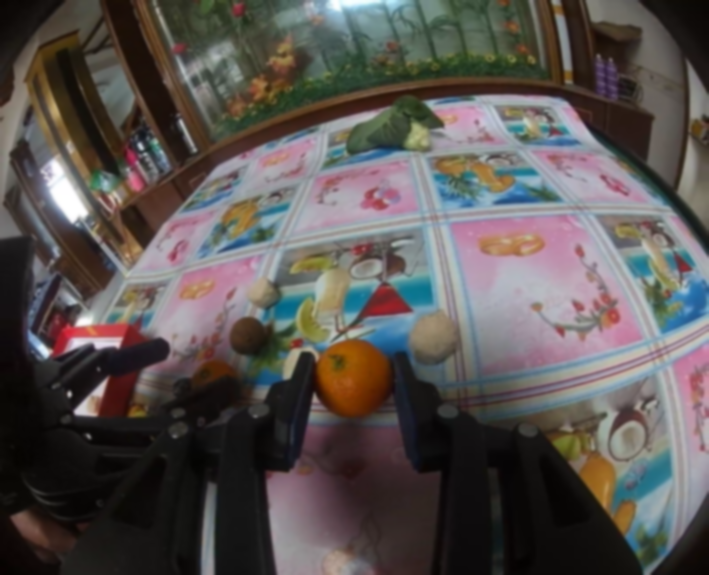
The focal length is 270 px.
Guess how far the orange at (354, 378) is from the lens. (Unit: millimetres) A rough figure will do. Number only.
101
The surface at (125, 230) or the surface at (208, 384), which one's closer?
surface at (208, 384)
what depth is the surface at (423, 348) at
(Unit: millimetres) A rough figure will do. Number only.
130
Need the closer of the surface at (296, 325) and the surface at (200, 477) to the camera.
surface at (200, 477)
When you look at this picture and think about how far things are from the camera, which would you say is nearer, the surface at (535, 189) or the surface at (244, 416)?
surface at (244, 416)
